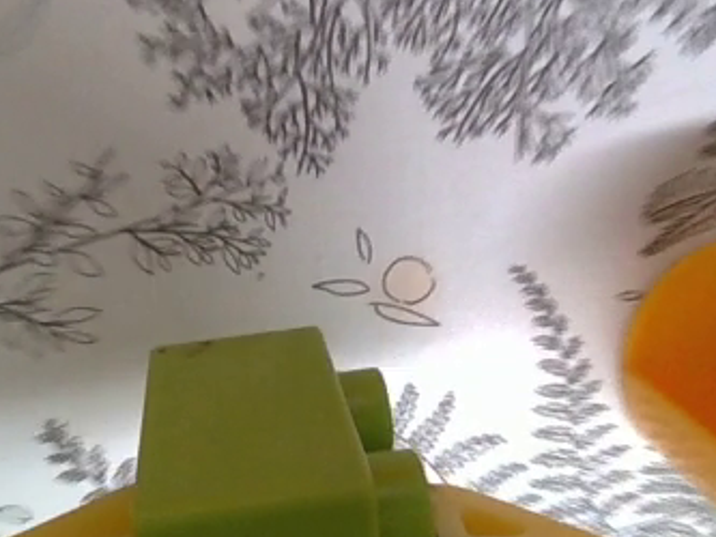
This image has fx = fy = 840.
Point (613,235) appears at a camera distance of 125 mm.
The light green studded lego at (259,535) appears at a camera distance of 67 mm.
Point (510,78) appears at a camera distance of 116 mm.
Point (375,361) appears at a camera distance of 125 mm.
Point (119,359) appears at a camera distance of 118 mm.
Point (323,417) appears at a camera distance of 78 mm.
